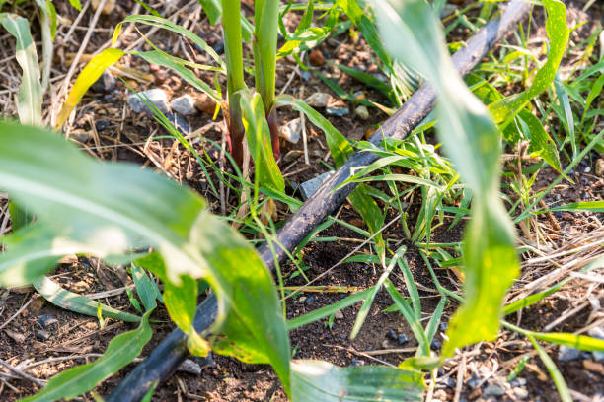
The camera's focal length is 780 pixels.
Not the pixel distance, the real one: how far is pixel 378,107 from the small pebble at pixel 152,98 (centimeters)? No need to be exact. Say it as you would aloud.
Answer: seventeen centimetres
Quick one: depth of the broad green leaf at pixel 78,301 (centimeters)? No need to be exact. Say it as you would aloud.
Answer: forty-nine centimetres
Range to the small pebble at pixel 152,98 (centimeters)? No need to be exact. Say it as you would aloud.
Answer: fifty-nine centimetres
